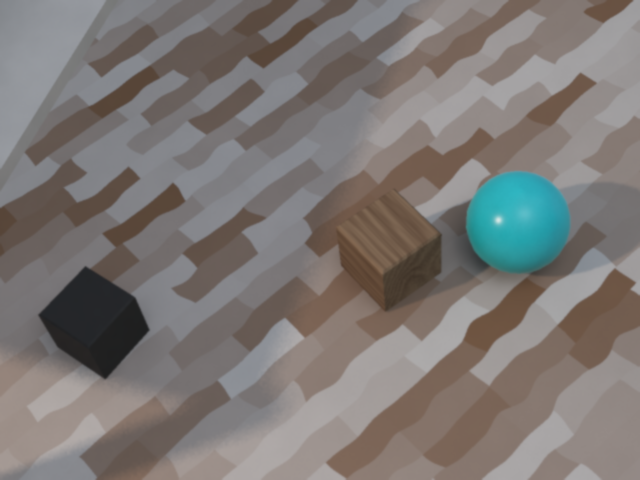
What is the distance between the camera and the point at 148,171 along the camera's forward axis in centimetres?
53.8

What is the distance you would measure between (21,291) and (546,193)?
0.251 metres

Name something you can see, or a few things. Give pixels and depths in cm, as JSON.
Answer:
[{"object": "block", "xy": [95, 322], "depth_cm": 45.1}]

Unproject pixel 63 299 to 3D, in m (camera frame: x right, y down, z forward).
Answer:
(-0.113, 0.026, 0.460)

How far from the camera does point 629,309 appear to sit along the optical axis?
467 mm

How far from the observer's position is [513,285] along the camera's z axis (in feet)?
1.572

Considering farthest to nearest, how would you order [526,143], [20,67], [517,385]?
[20,67] → [526,143] → [517,385]

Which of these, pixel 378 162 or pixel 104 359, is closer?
pixel 104 359

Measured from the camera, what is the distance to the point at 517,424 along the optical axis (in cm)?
44.0

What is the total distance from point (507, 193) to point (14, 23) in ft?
1.022

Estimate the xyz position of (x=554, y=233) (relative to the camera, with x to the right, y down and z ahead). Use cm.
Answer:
(10.2, -0.3, 45.2)

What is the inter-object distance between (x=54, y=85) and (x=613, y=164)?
29.7 cm

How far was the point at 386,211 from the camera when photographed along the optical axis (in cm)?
46.8

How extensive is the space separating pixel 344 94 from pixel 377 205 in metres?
0.107

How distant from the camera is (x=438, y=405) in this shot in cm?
44.8

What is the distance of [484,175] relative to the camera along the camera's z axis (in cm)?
51.7

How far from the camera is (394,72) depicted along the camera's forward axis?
0.562m

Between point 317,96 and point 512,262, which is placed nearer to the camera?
point 512,262
